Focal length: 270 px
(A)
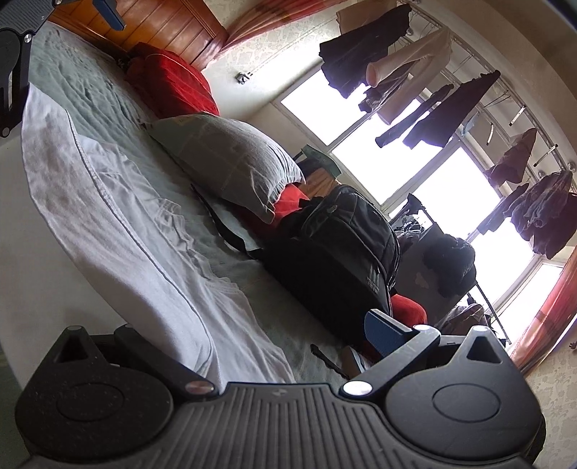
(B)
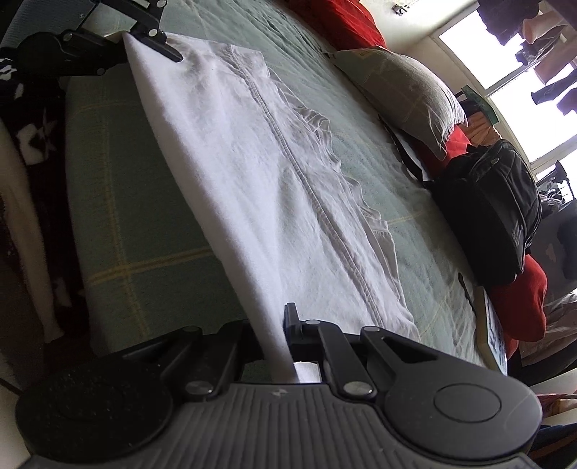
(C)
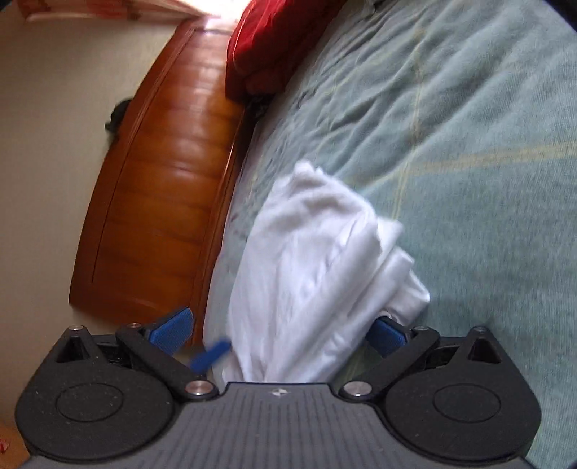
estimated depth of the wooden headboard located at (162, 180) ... 90.8 centimetres
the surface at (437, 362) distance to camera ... 7.6 centimetres
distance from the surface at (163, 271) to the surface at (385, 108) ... 87.9 centimetres
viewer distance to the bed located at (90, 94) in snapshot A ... 44.2 centimetres
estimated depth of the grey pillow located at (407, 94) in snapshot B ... 60.0 centimetres
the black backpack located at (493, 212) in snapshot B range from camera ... 46.2 centimetres
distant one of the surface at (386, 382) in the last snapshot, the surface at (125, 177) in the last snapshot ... The surface at (125, 177) in the last snapshot
